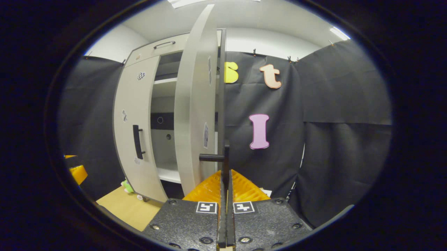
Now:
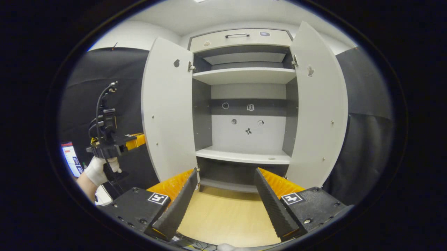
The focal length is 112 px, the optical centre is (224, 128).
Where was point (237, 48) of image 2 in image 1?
[162, 59]
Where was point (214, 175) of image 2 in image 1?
hidden
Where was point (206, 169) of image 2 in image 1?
hidden
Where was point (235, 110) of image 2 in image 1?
[169, 125]
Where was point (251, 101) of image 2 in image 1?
hidden
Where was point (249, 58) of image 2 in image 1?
hidden
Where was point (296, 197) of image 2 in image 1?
on the gripper
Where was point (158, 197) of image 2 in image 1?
on the gripper
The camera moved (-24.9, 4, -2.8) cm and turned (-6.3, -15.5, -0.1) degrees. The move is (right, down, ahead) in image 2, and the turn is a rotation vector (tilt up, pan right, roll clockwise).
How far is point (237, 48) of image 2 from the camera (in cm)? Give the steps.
Match in image 1: (162, 59)
Lens distortion: too large to triangulate
Depth ≈ 41.7 cm
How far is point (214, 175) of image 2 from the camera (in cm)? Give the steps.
Match in image 1: hidden, so can't triangulate
Depth ≈ 74.5 cm
